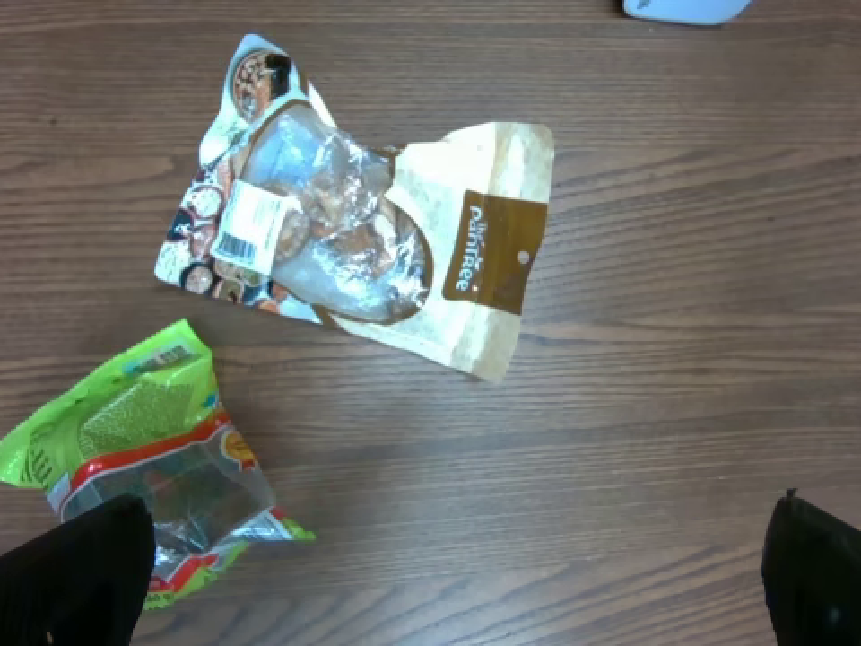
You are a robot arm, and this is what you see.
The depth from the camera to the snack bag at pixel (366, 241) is 14.0 inches.
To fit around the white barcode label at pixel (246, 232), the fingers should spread 1.3 inches.
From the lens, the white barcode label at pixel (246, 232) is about 13.5 inches away.
